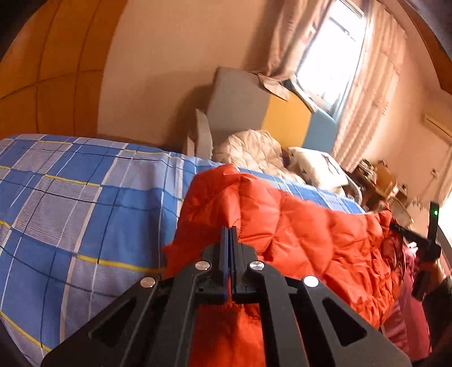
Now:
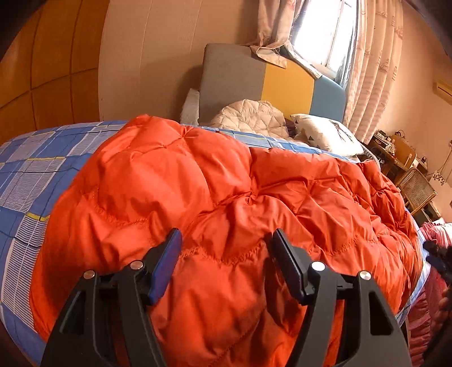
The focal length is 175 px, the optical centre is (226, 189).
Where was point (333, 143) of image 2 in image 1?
[322, 176]
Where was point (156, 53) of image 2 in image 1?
[165, 66]
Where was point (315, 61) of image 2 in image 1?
[313, 92]
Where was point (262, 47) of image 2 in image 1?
[270, 77]
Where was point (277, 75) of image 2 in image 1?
[279, 107]
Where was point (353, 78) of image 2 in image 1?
[347, 112]
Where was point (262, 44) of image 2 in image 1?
[269, 74]
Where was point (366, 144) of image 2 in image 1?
[350, 173]
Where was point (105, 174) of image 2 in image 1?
hidden
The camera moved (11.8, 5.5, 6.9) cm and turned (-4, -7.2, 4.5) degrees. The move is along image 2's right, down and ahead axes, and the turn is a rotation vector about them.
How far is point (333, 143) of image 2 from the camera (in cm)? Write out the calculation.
Same point in image 1: (322, 176)
Lens distortion: too large to triangulate
Depth: about 73.4 cm
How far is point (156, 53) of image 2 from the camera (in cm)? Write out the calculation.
Same point in image 1: (165, 66)
Lens distortion: too large to triangulate
Depth: about 92.8 cm
